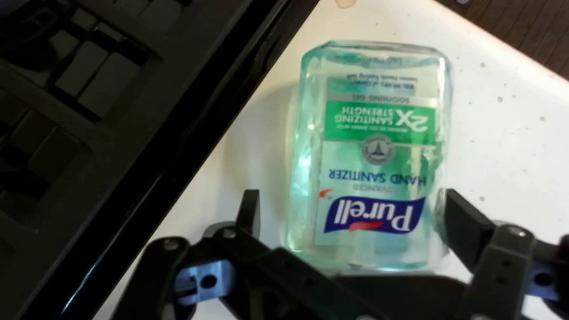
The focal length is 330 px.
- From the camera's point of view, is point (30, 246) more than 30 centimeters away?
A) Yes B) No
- B)
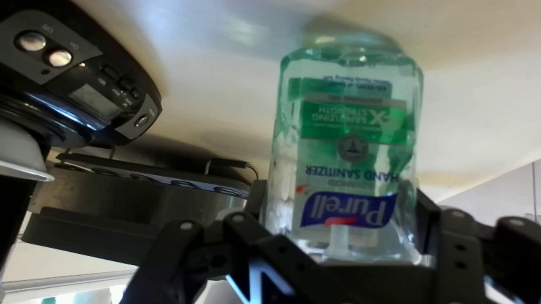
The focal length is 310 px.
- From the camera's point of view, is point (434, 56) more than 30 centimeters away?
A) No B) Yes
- A)
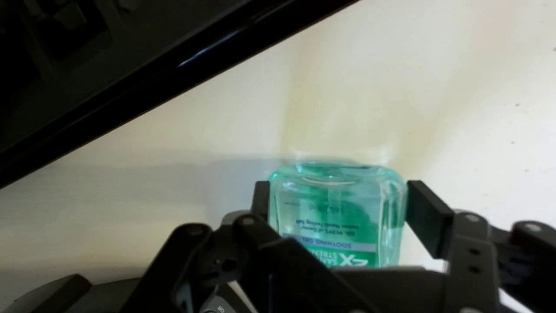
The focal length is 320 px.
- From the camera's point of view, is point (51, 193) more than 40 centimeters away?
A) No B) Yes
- A)
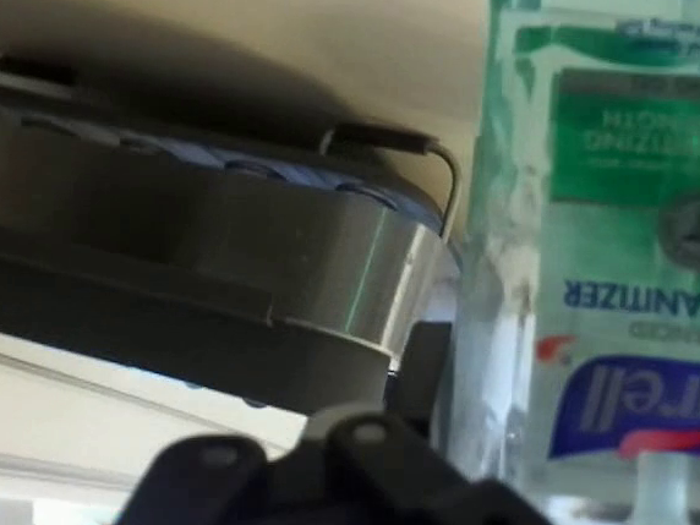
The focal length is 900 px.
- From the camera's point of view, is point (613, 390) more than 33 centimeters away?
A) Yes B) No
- B)
